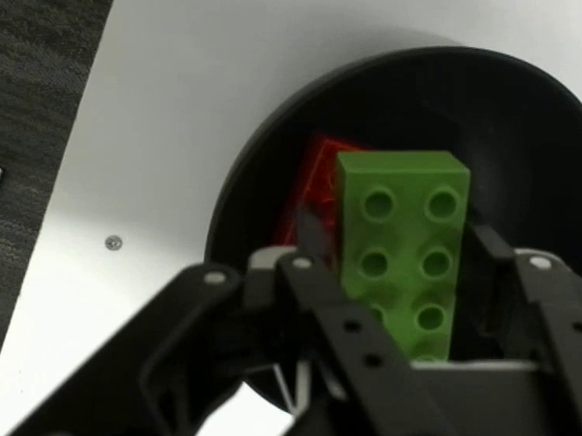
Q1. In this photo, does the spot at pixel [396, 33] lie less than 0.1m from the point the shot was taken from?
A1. No

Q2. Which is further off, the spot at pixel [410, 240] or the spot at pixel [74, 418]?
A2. Looks like the spot at pixel [410, 240].

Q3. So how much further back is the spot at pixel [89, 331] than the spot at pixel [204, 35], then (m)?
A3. Roughly 0.054m.

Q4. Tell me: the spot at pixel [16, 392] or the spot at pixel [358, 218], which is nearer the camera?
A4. It's the spot at pixel [358, 218].

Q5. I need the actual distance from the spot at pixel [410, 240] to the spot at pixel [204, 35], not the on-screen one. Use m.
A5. Estimated: 0.140m.

